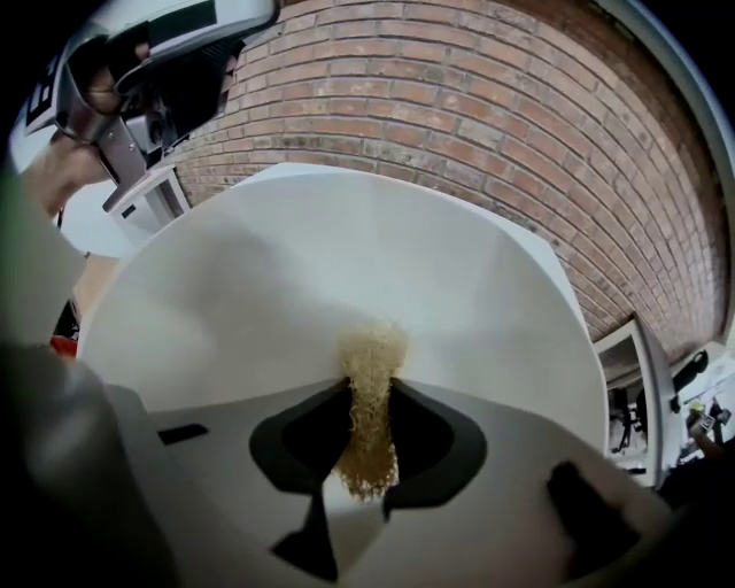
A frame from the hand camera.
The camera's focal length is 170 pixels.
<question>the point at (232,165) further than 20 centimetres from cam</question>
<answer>yes</answer>
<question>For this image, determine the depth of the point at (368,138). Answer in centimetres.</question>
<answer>40.4 centimetres or so.</answer>
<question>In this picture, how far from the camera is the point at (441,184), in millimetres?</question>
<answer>Looks like 438 millimetres.</answer>
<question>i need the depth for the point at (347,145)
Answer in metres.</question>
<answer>The depth is 0.435 metres.</answer>
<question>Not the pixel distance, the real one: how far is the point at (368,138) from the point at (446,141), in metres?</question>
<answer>Somewhere around 0.220 metres.</answer>
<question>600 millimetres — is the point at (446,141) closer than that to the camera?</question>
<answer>yes</answer>
